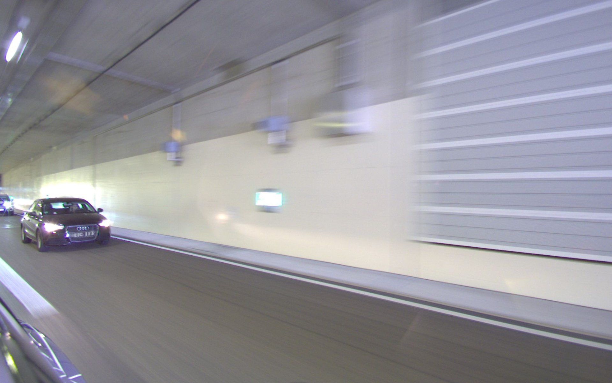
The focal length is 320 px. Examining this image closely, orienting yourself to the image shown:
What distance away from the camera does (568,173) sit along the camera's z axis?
4.06 metres

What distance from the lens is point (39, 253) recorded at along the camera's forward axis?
26.9 feet

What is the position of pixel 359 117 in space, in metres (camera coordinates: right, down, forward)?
(1.06, -1.29, 5.84)

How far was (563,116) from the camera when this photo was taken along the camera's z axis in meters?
4.07

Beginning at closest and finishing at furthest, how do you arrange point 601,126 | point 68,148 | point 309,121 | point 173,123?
point 601,126 < point 309,121 < point 173,123 < point 68,148

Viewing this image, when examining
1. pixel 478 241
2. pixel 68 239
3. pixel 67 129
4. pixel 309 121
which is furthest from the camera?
pixel 67 129

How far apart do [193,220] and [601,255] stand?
31.0ft

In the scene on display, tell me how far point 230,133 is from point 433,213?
5.79 m

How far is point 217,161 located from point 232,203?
1.40 meters

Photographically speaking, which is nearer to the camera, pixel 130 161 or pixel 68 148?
pixel 130 161

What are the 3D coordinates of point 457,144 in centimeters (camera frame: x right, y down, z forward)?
(243, -70, 494)

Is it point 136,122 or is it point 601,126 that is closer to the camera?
point 601,126

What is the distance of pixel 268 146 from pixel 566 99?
221 inches

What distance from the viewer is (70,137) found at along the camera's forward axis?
64.0 feet

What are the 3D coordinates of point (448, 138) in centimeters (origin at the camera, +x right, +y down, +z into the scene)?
(231, -80, 502)

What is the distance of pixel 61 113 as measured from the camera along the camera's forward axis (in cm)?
1382

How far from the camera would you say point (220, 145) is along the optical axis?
9.12m

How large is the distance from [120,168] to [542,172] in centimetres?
1524

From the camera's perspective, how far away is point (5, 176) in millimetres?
47412

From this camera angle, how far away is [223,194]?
29.5 feet

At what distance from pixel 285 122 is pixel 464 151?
3867mm

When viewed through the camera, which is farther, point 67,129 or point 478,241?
point 67,129

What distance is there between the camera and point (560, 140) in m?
4.10
